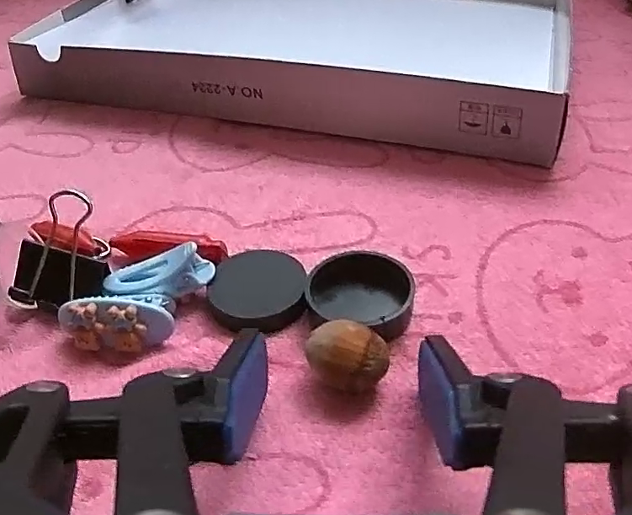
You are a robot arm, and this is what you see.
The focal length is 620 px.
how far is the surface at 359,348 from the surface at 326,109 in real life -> 5.5 inches
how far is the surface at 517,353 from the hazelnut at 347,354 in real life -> 2.2 inches
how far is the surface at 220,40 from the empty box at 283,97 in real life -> 5.2 inches
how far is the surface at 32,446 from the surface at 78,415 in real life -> 0.6 inches
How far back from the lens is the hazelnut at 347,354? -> 6.6 inches
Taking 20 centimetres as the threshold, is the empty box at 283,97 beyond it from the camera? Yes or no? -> yes
